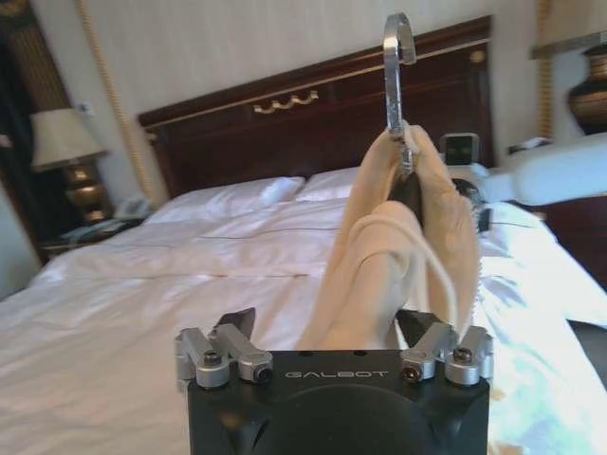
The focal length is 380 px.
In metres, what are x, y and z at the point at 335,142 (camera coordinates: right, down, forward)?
(0.155, -0.464, 1.931)

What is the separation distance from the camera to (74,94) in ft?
8.125

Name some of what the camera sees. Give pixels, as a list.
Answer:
- cloth (379, 257)
- black clothes hanger (408, 194)

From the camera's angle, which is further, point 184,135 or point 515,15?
point 184,135

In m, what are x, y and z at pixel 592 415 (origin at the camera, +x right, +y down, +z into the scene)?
(0.378, 0.242, 0.489)

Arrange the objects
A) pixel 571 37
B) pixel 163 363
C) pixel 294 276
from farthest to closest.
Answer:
pixel 571 37 > pixel 294 276 > pixel 163 363

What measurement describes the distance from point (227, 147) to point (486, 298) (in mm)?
1764

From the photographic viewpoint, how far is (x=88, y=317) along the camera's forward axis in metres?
1.071

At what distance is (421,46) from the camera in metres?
1.632

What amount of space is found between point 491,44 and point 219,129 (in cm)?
141.3

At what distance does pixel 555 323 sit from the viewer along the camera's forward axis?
65.1cm

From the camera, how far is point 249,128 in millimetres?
2065

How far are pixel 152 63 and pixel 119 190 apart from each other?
932 millimetres

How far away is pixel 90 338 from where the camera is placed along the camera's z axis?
37.00 inches

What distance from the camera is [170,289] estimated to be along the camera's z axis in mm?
1097

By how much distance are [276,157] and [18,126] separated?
8.354 ft

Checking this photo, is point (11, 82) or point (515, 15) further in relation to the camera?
point (11, 82)

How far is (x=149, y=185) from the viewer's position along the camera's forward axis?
8.194ft
